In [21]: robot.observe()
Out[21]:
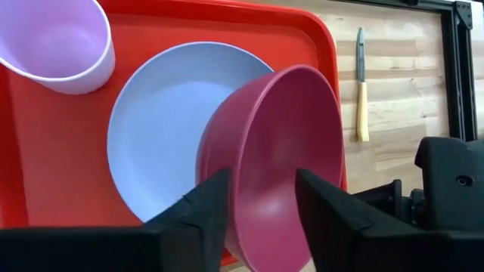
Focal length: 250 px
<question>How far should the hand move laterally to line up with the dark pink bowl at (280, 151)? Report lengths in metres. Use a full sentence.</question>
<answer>The sideways correction needed to align the end effector with the dark pink bowl at (280, 151) is 0.020 metres right.</answer>
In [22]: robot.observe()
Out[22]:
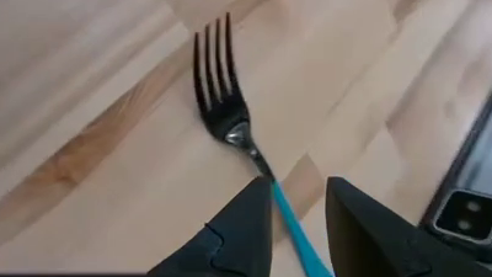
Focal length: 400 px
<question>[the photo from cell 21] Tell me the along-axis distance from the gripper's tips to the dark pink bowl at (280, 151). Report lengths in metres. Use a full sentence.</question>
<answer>The approach depth from the fingertips to the dark pink bowl at (280, 151) is about 0.094 metres.</answer>
